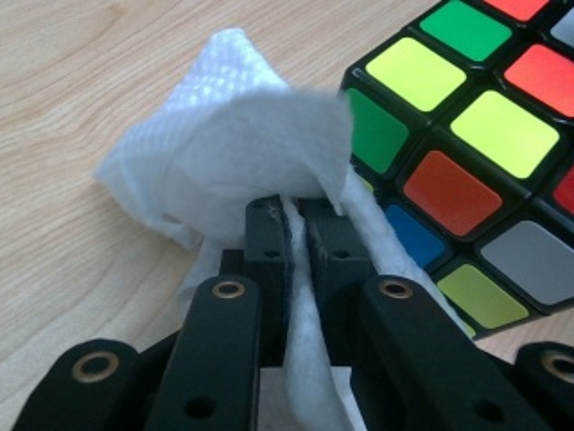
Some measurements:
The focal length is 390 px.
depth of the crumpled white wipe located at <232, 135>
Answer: The camera is 80 mm from the crumpled white wipe located at <232, 135>.
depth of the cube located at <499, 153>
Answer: The camera is 67 mm from the cube located at <499, 153>.
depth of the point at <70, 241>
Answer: The camera is 106 mm from the point at <70, 241>.
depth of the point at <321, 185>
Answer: The camera is 85 mm from the point at <321, 185>.
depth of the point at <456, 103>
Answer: The camera is 71 mm from the point at <456, 103>.
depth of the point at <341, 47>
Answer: The camera is 160 mm from the point at <341, 47>.
